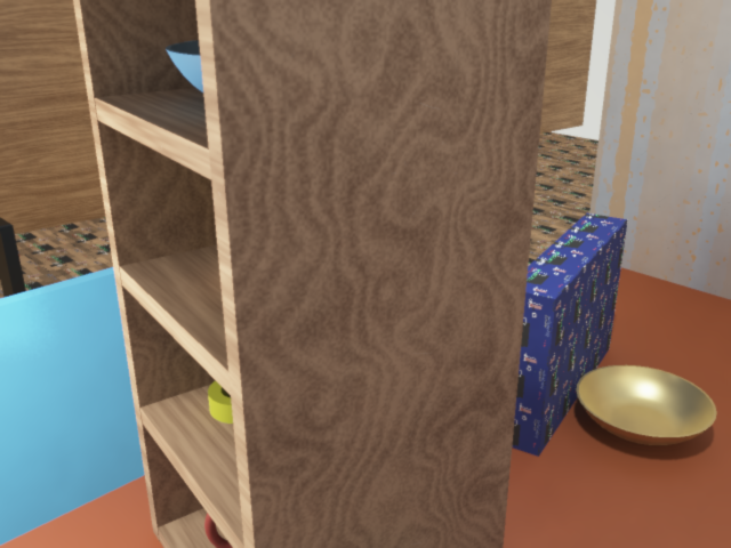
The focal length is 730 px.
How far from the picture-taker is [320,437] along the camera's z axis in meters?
0.49

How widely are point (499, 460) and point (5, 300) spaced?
23.55 inches

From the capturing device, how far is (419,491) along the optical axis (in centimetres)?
56.8

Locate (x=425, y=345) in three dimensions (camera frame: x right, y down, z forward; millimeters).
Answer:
(43, 51, 519)

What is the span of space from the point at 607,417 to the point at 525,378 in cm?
16.5

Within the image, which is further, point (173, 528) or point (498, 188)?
point (173, 528)

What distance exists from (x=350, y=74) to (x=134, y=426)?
0.75m

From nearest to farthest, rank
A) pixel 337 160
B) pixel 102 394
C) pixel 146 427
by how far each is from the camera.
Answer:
pixel 337 160 → pixel 146 427 → pixel 102 394

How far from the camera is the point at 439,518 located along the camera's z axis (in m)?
0.59

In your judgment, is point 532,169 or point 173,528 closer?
point 532,169

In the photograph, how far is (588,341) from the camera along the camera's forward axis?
0.95 metres

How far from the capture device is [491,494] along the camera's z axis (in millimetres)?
627

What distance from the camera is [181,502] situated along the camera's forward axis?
0.72 m

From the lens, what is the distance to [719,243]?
4.024 ft

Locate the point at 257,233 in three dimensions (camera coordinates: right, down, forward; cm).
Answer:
(-6.1, -2.3, 40.9)

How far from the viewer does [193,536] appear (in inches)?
27.84

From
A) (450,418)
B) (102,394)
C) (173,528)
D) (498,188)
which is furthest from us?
(102,394)

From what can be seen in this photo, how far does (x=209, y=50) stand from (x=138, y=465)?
81.4cm

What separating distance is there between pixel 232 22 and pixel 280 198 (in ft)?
0.32

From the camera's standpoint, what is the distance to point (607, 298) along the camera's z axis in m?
0.99

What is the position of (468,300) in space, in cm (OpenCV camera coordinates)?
(7.5, 2.0, 53.0)

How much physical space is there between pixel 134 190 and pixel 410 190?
25.5cm
